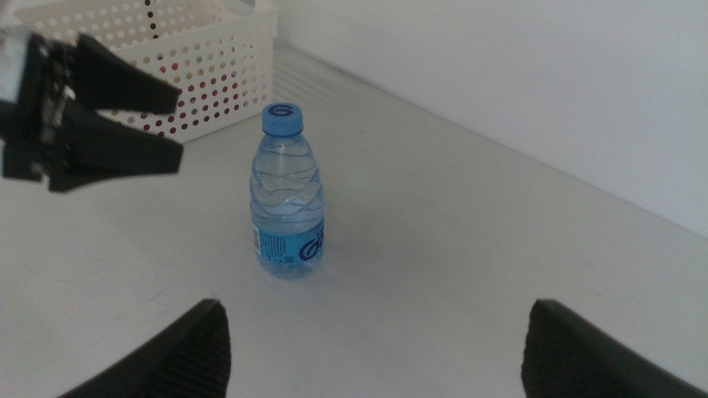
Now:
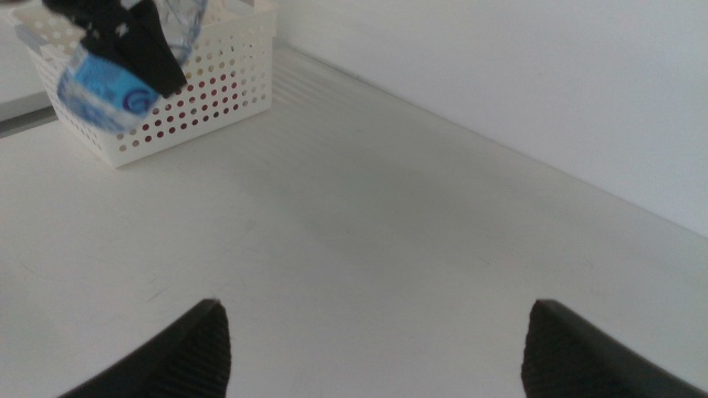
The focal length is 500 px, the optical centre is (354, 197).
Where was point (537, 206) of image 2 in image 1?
[538, 206]
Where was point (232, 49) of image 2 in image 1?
[233, 49]
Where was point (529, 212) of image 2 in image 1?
[530, 213]
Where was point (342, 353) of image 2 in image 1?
[342, 353]
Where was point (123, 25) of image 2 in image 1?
moved
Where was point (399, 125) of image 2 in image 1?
[400, 126]
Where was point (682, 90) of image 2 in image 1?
[683, 90]
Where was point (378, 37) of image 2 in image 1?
[379, 37]
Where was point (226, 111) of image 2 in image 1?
[227, 111]
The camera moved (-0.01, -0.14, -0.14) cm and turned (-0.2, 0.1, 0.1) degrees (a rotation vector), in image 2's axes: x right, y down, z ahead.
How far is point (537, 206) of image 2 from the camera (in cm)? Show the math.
Same point in image 1: (538, 206)
Lens distortion: small
Without the rotation = (538, 206) rotated by (0.2, -0.1, -0.1) degrees = (537, 204)
Disparity in y = 204 - 206 = -2 px, too small to triangulate
Depth by eye ≈ 57.6 cm
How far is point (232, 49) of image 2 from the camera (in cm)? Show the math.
Same point in image 1: (233, 49)
Lens distortion: small
Without the rotation = (233, 49) rotated by (0.2, -0.1, -0.1) degrees = (232, 47)
Disparity in y = 47 - 49 = -2 px, too small to triangulate
Depth by eye ≈ 62.7 cm
